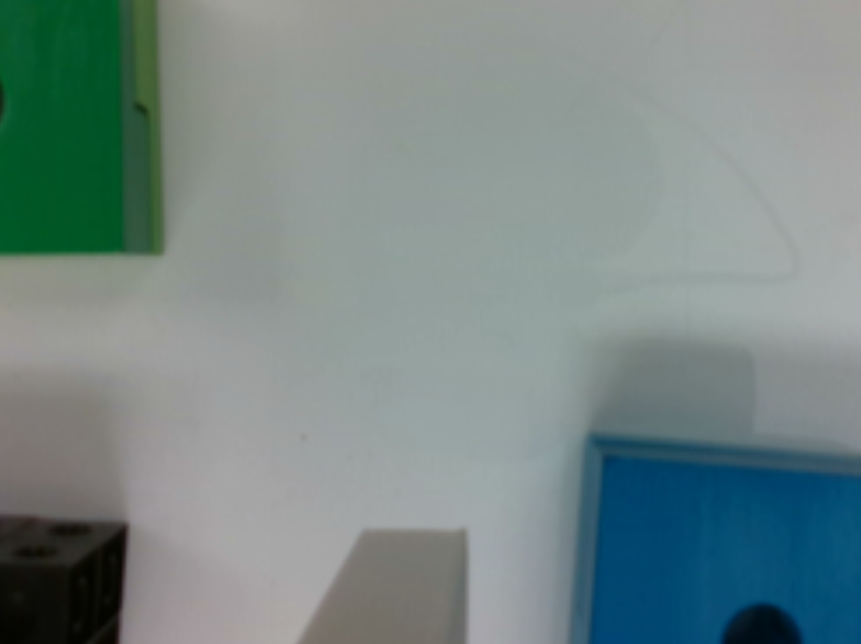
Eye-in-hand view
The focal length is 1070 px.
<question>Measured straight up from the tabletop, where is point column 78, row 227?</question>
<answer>2.9 centimeters.</answer>
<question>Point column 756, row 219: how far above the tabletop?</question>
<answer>0.0 centimeters.</answer>
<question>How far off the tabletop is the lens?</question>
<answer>24.1 centimeters.</answer>
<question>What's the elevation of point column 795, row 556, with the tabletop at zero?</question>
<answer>3.1 centimeters.</answer>
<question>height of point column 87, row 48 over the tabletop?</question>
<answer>2.8 centimeters.</answer>
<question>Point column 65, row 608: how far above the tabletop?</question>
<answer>3.8 centimeters.</answer>
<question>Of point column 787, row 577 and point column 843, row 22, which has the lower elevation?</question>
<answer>Point column 843, row 22.</answer>
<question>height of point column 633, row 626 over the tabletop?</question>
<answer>3.1 centimeters.</answer>
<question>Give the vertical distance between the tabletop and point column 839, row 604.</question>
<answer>3.0 centimeters.</answer>
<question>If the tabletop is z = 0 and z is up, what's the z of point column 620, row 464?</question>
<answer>3.0 centimeters.</answer>
